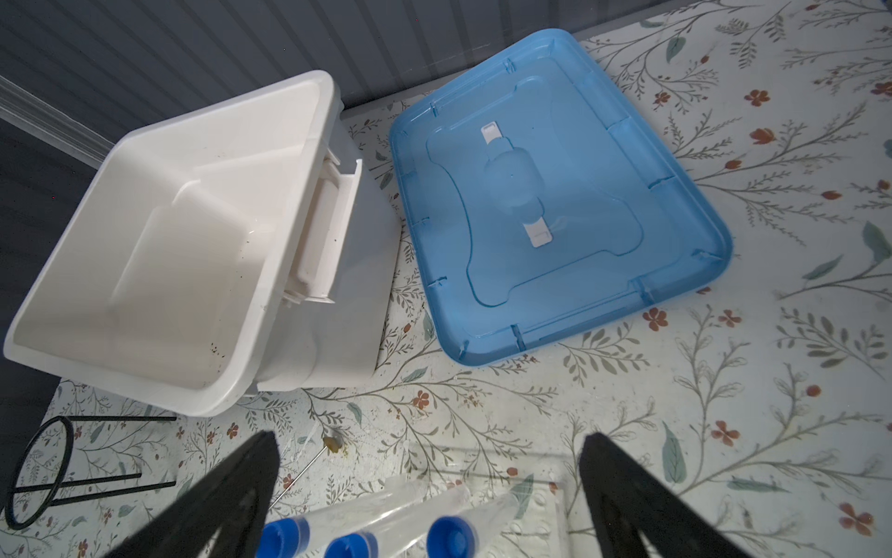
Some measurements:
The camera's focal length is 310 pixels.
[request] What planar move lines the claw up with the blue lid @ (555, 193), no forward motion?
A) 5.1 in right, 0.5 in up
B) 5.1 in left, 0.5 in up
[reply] A)
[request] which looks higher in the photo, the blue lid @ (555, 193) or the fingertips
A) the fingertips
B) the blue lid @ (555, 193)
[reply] B)
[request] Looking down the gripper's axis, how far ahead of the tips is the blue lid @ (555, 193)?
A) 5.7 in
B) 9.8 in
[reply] B)
